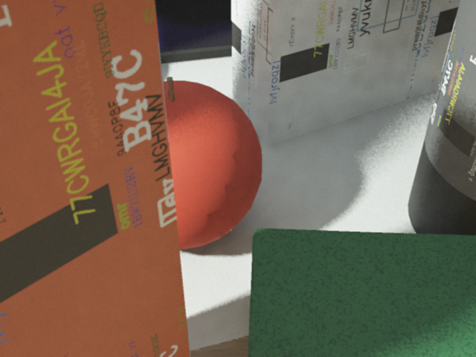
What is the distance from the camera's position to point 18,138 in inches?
4.26

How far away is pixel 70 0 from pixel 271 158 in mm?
223

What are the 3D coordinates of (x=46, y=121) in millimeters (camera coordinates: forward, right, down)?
(110, -34, -10)

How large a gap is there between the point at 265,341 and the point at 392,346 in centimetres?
4.0

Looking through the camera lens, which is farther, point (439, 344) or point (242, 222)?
point (242, 222)

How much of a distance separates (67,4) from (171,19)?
1.043ft

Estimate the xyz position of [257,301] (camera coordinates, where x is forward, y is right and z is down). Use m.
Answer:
(0.208, 0.007, 0.042)

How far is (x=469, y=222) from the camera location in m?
0.25

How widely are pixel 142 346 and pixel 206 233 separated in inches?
3.08

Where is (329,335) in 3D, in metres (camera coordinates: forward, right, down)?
(0.199, 0.029, 0.050)

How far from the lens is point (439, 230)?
0.26 metres

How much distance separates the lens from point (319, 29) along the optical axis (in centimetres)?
29.1

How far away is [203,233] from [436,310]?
0.09m

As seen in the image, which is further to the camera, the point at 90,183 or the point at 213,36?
the point at 213,36

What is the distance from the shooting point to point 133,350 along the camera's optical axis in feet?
0.56

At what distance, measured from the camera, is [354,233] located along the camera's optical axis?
0.757 ft

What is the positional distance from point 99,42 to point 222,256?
0.17 meters

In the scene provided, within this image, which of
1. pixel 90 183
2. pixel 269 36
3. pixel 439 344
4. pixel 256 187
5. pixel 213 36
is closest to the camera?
pixel 90 183

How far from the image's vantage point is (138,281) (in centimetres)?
15.5

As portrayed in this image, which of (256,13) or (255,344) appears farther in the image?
(256,13)

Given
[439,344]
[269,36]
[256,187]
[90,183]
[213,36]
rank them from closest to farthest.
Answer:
[90,183], [439,344], [256,187], [269,36], [213,36]

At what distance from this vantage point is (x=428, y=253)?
0.734 feet

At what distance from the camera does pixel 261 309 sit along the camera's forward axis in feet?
0.68
